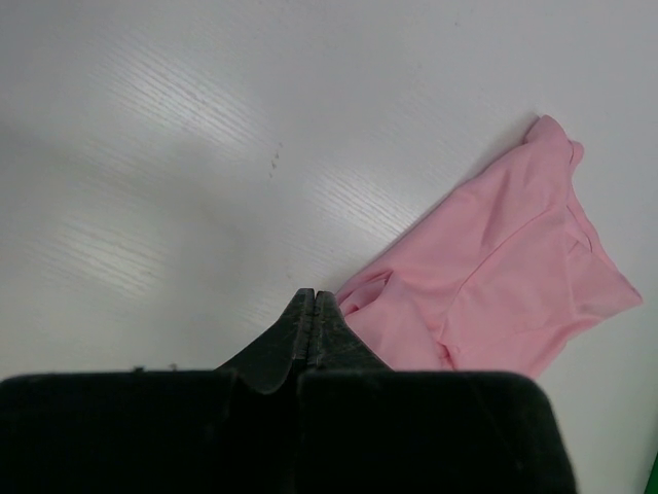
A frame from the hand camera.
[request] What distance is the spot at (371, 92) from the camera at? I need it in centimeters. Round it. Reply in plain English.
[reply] 30 cm from the camera.
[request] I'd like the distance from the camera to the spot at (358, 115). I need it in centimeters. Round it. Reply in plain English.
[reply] Maybe 30 cm.
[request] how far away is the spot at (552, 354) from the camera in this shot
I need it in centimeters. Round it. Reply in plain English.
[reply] 43 cm, roughly.
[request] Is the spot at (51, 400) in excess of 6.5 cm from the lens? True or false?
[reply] False
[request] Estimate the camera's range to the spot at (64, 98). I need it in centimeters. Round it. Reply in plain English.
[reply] The camera is 25 cm from the spot at (64, 98).
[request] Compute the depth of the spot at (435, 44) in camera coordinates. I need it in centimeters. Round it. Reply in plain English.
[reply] Approximately 31 cm.
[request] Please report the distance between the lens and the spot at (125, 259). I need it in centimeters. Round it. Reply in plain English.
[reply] The camera is 28 cm from the spot at (125, 259).
